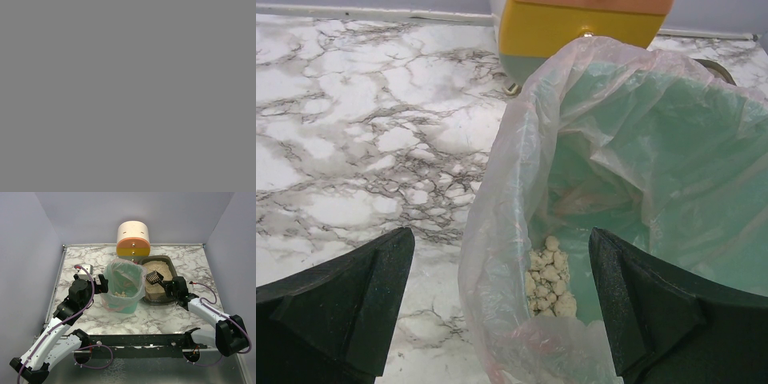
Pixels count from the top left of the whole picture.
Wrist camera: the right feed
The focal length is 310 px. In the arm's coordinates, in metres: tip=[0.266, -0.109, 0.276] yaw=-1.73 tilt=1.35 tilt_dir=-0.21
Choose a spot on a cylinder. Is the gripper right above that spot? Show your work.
Cylinder: pixel (584, 24)
Spot straight below the gripper: (496, 242)
Error right in the picture ≈ 0.121 m
Error up in the picture ≈ 0.327 m
Picture right, in the arm's axes = (cos(yaw), sin(yaw)) = (cos(-1.73), sin(-1.73)) = (-0.159, -0.987)
Picture up, in the arm's axes = (-sin(yaw), cos(yaw)) = (0.987, -0.159)
Move = error right × picture right + error up × picture up = 0.121 × (-0.159, -0.987) + 0.327 × (0.987, -0.159) = (0.304, -0.171) m
Goal = tip + move = (0.266, -0.109) + (0.304, -0.171) = (0.570, -0.280) m
Length of the move = √(0.304² + (-0.171)²) = 0.349 m
Lined up (within 0.02 m)? 0.349 ≥ 0.02, so no
